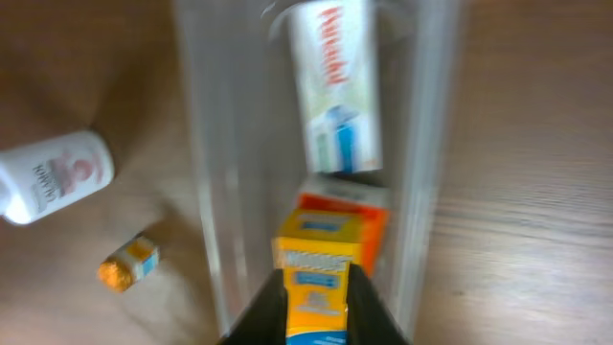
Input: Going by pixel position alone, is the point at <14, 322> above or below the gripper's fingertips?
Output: Below.
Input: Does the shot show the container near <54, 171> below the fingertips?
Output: No.
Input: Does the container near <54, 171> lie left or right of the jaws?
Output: Left.
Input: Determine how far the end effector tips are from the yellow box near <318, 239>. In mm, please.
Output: 111mm.
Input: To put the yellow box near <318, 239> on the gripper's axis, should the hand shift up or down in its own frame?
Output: Down.
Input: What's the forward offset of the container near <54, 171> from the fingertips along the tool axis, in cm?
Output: 17.6cm.
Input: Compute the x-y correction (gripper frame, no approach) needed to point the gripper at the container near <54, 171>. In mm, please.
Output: Left by 224mm and down by 43mm.
